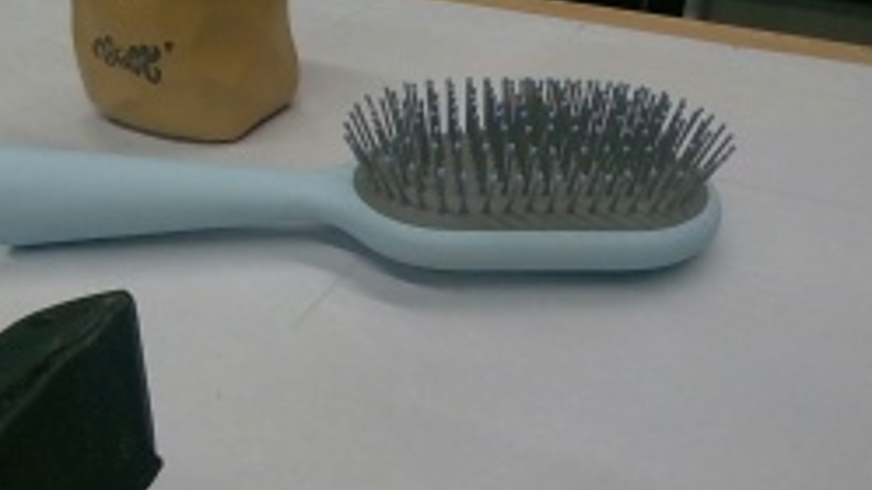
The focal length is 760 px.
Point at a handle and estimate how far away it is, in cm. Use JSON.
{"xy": [54, 197], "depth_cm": 22.0}
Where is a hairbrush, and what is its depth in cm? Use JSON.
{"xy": [534, 173], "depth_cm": 21.2}
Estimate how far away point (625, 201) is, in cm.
21.6
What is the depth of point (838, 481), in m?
0.17
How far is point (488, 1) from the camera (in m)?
0.50
